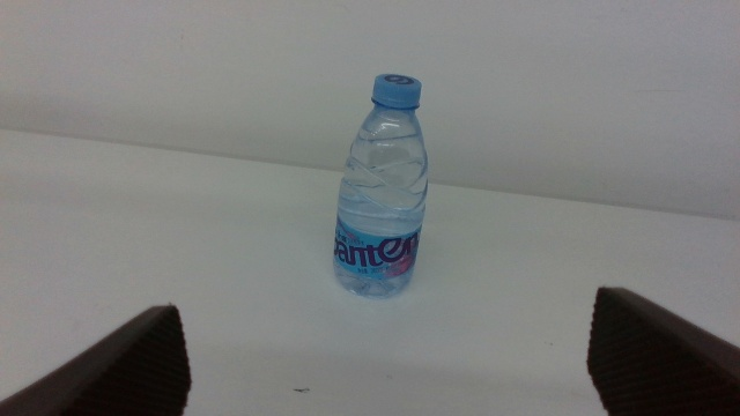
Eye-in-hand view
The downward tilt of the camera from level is 29°.
